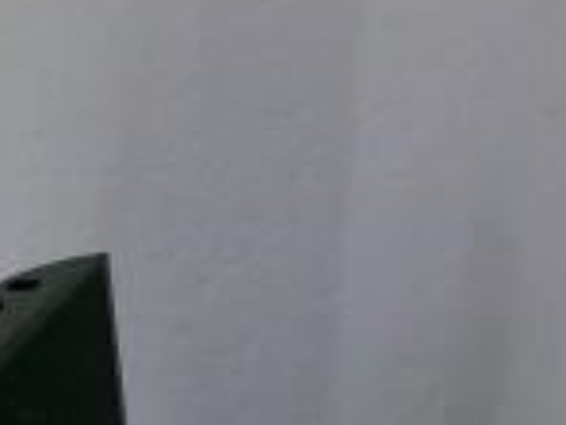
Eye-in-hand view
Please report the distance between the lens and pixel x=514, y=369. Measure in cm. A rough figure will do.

That's 20 cm.

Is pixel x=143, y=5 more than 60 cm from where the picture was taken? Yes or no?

no

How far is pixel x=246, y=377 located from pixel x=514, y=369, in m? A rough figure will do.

Somewhere around 0.07 m.

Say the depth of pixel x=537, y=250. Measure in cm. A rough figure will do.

Maybe 21 cm.

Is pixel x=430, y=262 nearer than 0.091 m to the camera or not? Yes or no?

no

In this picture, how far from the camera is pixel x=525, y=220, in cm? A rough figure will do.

The depth is 21 cm.

